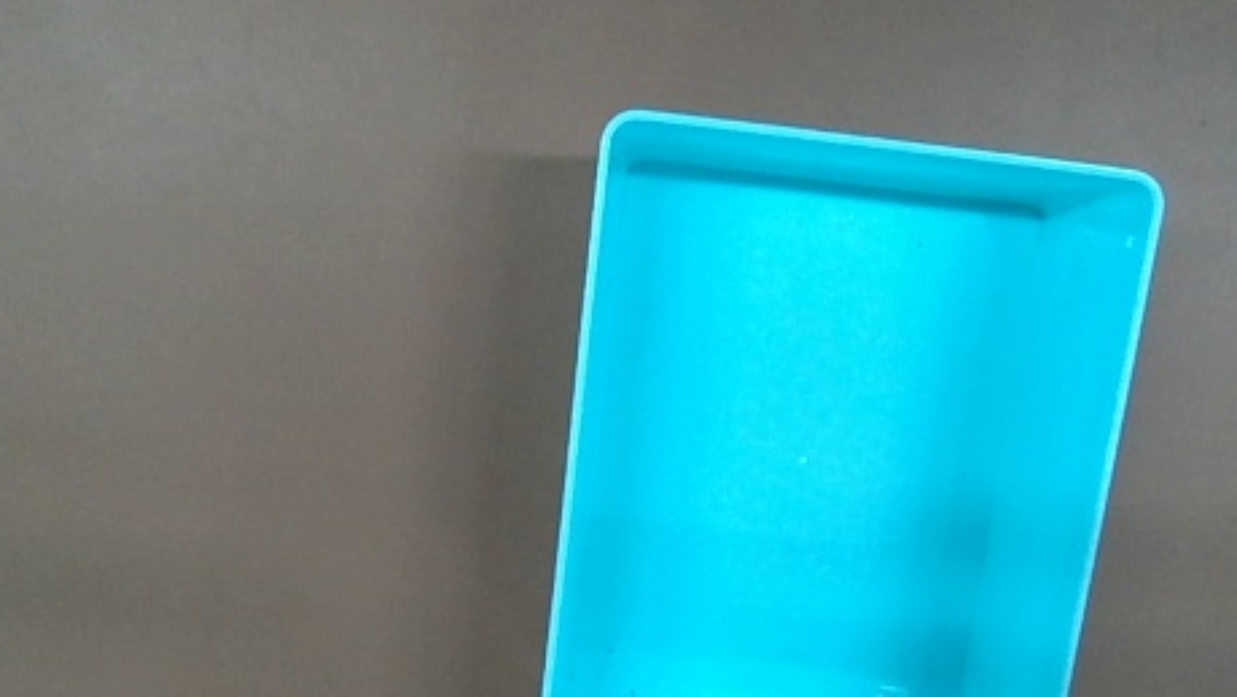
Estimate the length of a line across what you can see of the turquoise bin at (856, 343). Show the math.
Physical span ≈ 26.2 cm
Edge pixels: (568, 458), (1100, 517)
Apparent span = √((1100 - 568)² + (517 - 458)²) = 535 px
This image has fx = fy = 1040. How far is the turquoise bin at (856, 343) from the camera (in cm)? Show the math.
Depth = focal length × physical span / apparent span = 1040 × 26.2 / 535 = 50.9 cm
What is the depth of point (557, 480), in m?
0.56
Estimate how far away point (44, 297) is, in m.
0.55
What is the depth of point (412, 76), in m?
0.53
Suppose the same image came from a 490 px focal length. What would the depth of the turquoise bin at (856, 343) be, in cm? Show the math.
Depth = focal length × physical span / apparent span = 490 × 26.2 / 535 = 24.0 cm
